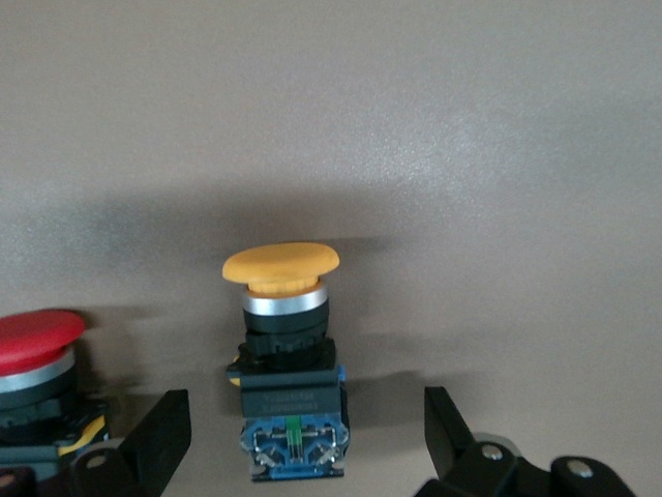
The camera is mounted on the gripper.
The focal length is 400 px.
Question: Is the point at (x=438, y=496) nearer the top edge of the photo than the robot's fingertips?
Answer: No.

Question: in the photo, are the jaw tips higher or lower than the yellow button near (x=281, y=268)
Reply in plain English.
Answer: The jaw tips are lower in the photo.

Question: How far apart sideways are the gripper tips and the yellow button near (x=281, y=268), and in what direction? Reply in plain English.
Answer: The sideways correction needed to align the end effector with the yellow button near (x=281, y=268) is 7mm to the left.

